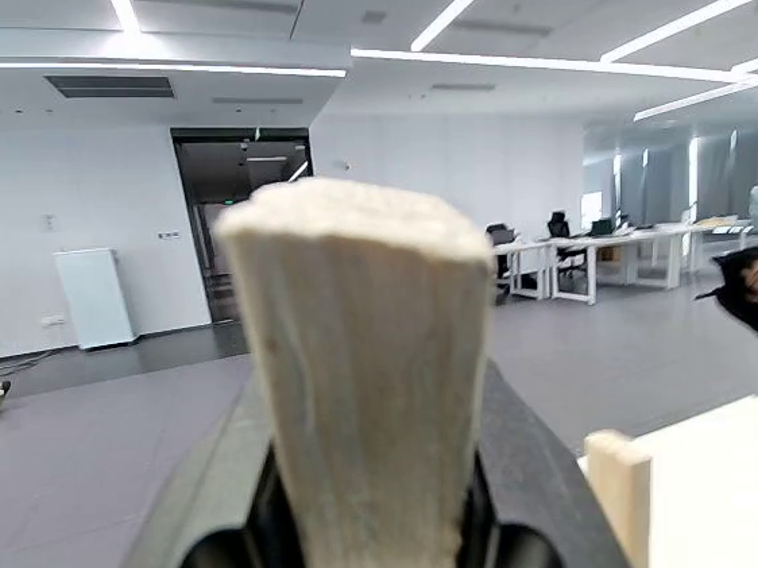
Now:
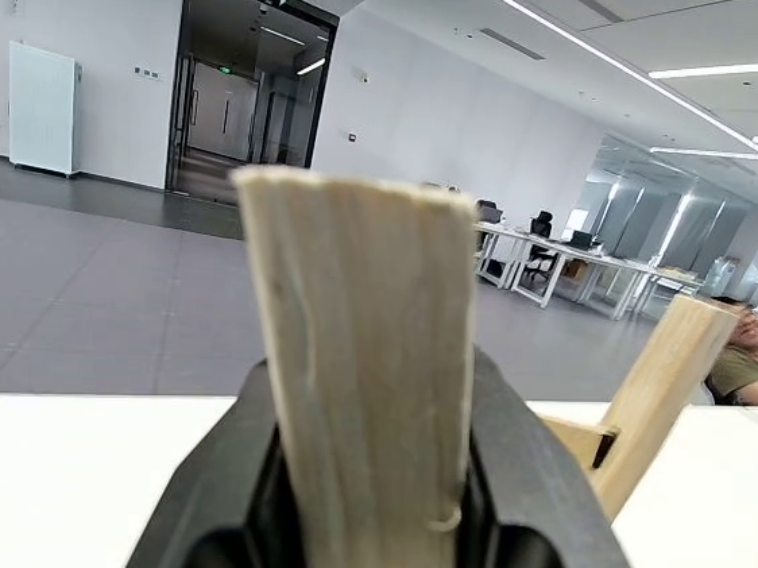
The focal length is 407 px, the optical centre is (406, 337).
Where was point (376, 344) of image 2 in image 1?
moved
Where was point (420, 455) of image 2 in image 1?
moved
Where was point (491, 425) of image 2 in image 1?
on the gripper
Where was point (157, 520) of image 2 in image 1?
on the gripper
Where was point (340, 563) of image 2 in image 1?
moved
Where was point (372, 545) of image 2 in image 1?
moved
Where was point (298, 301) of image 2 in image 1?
moved
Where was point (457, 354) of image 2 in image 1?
moved
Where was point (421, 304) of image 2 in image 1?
moved
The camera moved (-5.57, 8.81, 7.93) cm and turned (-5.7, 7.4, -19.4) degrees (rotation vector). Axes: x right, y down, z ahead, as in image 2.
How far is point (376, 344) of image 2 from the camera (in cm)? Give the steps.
Same point in image 1: it moved, so can't triangulate
Depth ≈ 5.6 cm
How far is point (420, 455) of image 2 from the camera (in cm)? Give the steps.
Same point in image 1: it moved, so can't triangulate
Depth ≈ 5.8 cm
